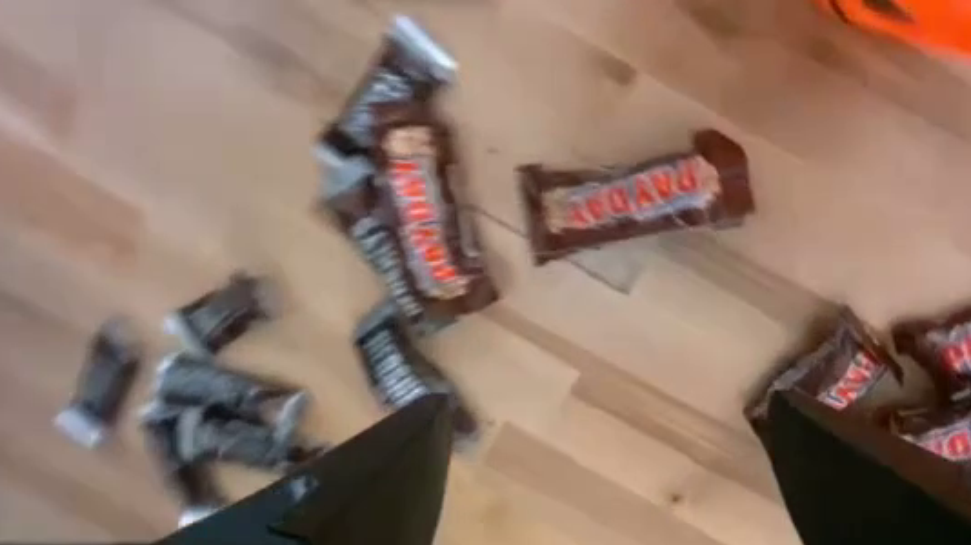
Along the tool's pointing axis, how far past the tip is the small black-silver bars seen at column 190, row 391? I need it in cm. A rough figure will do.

18 centimetres

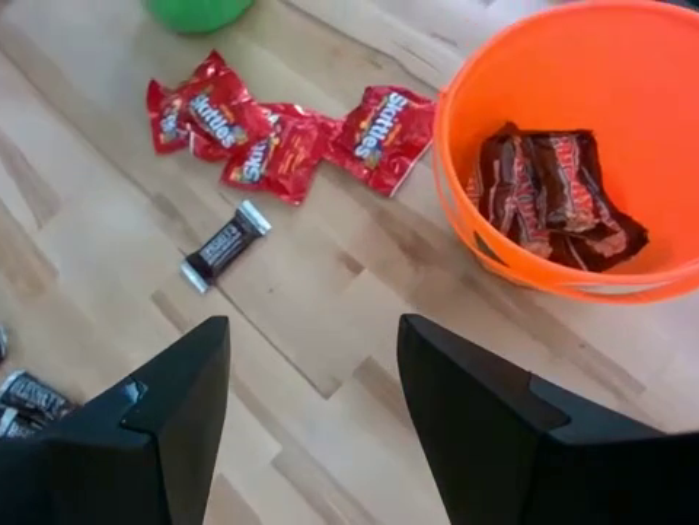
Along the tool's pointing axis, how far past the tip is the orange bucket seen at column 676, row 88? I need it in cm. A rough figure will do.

16 centimetres

